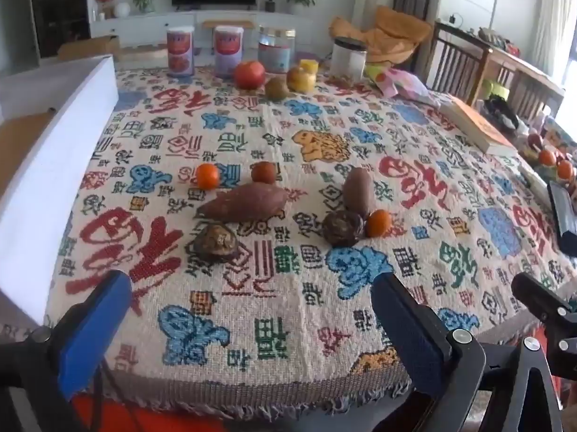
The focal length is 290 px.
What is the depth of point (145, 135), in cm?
44.1
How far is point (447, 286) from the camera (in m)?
0.25
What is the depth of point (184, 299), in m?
0.24
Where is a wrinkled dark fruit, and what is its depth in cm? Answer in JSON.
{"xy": [343, 228], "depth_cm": 28.7}
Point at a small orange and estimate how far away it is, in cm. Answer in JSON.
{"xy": [207, 173], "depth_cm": 33.4}
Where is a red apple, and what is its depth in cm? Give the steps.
Pixel: (248, 73)
Opposite edges: (233, 75), (265, 75)
Apparent span = 265 - 233 = 32 px
True span ~ 6.8 cm
Depth = focal length * true span / apparent span = 290 * 6.8 / 32 = 61.6 cm
